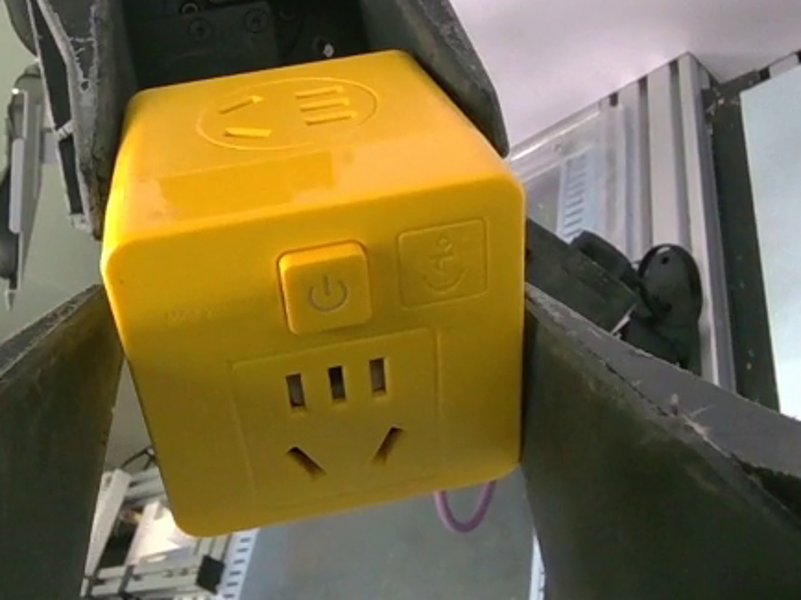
The yellow cube adapter is approximately 5.6 centimeters in width.
From the lens, the yellow cube adapter is about 10.3 centimeters away.
